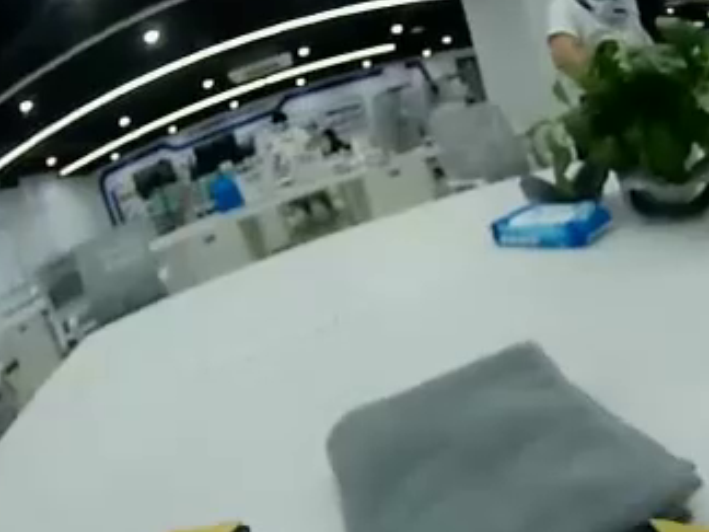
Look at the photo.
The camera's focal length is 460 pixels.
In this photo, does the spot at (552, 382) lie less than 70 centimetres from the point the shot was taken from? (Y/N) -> Y
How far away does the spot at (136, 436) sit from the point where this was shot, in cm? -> about 54.4 centimetres
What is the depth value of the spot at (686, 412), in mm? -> about 267 millimetres
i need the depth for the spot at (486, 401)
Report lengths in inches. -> about 12.1 inches
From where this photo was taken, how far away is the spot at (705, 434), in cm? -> about 23.8 centimetres
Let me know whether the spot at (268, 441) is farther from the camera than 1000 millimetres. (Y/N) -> N
